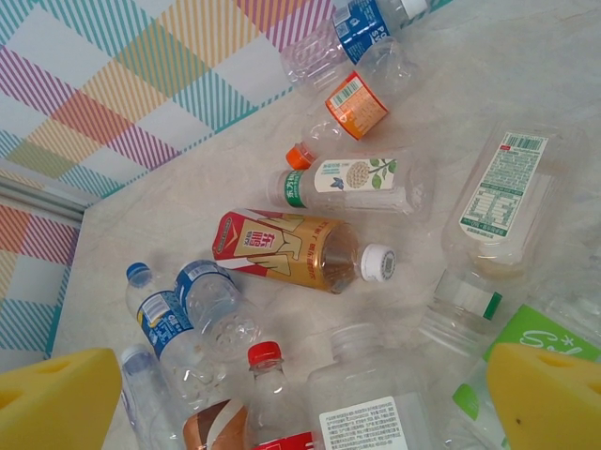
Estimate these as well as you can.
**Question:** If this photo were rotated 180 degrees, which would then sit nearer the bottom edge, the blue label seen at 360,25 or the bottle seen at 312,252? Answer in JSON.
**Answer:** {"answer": "the blue label"}

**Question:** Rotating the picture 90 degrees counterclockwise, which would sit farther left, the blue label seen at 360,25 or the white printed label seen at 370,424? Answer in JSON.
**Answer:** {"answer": "the blue label"}

